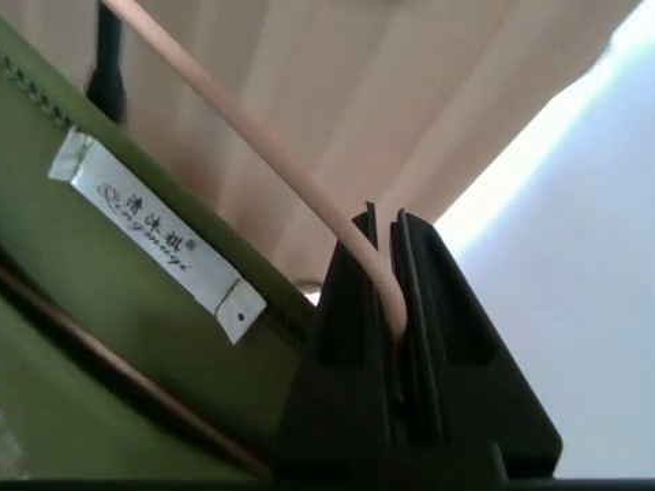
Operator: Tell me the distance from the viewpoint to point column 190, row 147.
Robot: The depth is 84.0 cm.
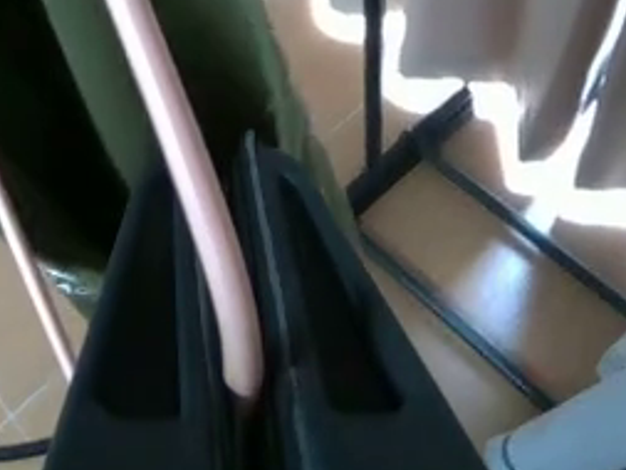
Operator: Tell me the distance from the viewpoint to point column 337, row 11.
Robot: The depth is 125.0 cm.
